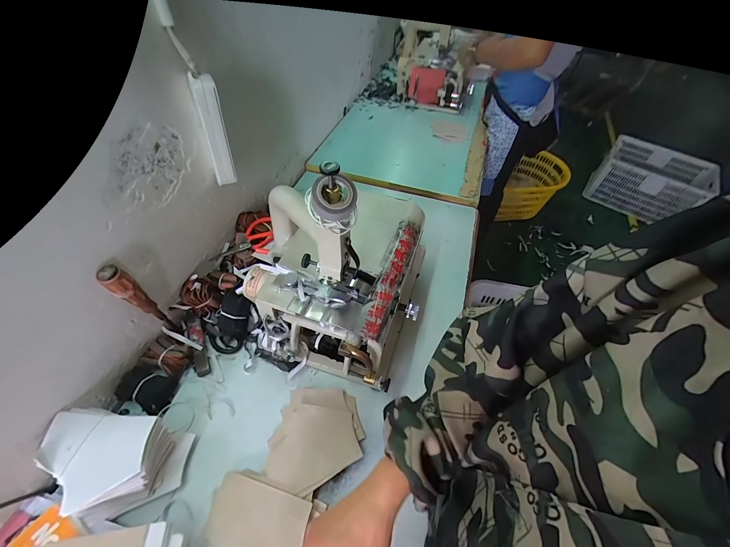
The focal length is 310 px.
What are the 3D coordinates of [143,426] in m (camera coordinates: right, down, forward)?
(-0.306, 0.212, 0.432)

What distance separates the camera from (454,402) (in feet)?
1.083

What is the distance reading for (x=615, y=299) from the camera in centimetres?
23.2

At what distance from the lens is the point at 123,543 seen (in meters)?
0.375

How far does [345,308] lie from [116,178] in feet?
1.233

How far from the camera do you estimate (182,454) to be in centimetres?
48.0

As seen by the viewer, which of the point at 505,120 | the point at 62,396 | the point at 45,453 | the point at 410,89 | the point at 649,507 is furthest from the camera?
the point at 410,89

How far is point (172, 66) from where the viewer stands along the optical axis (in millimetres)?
477

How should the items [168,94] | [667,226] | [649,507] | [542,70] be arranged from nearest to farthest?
[649,507] < [667,226] < [168,94] < [542,70]

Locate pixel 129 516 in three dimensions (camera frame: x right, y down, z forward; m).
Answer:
(-0.328, 0.339, 0.436)

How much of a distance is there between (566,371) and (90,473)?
1.848 feet

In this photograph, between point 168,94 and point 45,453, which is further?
point 168,94

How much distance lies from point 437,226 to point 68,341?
2.948ft

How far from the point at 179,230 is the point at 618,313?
634mm

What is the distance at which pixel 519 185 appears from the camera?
2.403 m

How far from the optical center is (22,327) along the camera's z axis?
42.6cm

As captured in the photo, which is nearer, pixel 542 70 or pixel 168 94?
pixel 168 94

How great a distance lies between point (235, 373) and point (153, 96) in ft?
1.584

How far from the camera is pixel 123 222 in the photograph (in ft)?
1.518

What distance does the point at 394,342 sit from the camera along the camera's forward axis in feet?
2.023

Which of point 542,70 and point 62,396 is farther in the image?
point 542,70

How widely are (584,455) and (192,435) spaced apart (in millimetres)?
527

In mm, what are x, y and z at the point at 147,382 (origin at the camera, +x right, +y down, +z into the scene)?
(-368, 184, 528)
